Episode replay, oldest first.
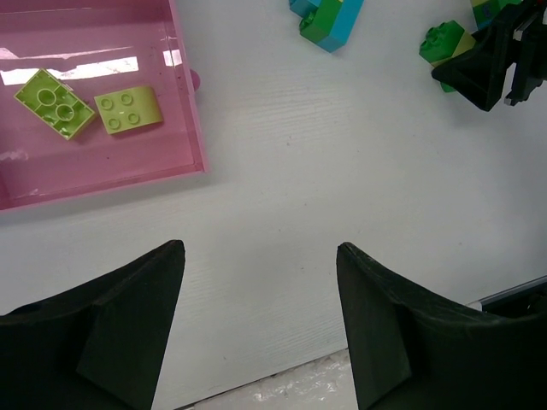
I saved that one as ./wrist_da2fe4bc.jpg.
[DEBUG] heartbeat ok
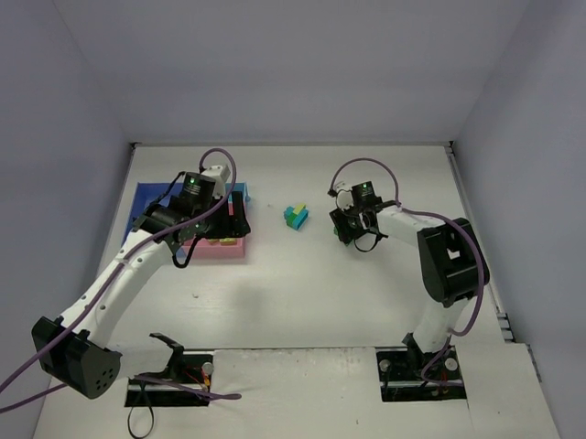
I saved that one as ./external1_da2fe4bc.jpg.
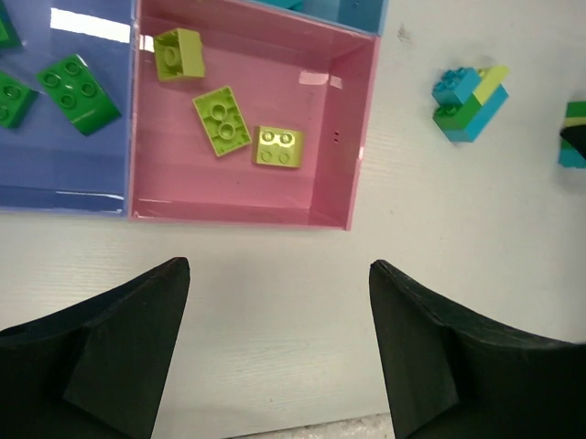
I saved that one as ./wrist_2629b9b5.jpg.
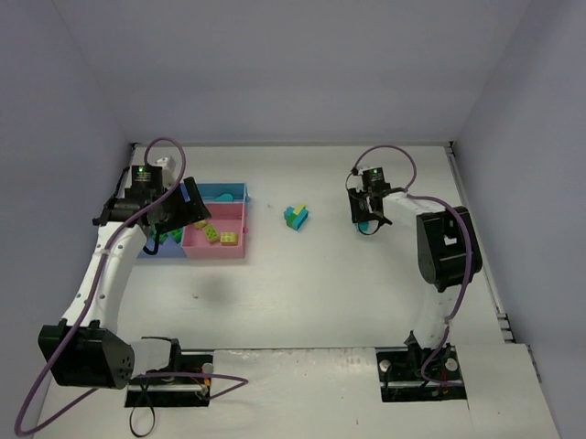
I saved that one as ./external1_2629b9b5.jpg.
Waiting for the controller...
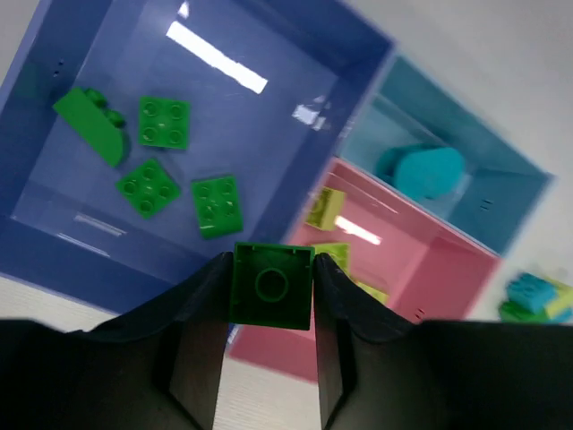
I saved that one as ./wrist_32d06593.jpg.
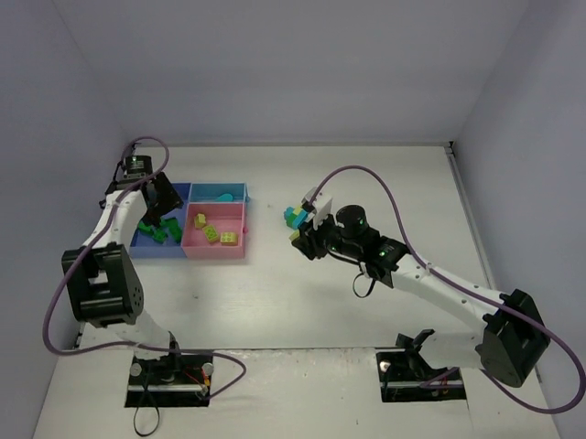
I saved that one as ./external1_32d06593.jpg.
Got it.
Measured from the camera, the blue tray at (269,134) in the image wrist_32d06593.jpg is 27 cm away.
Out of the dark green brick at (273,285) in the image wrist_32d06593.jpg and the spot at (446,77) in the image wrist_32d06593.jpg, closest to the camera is the dark green brick at (273,285) in the image wrist_32d06593.jpg.
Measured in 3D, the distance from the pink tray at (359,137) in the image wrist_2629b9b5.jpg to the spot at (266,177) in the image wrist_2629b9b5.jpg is 10 cm.
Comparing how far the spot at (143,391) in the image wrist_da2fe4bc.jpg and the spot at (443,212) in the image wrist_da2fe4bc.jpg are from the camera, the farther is the spot at (443,212) in the image wrist_da2fe4bc.jpg.
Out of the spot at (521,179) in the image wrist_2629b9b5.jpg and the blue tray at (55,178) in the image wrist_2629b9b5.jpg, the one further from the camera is the spot at (521,179) in the image wrist_2629b9b5.jpg.
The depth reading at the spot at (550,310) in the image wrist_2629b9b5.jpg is 52 cm.
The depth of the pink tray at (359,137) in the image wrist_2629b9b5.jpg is 27 cm.
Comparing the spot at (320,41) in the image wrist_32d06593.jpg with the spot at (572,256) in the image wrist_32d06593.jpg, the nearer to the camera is the spot at (320,41) in the image wrist_32d06593.jpg.
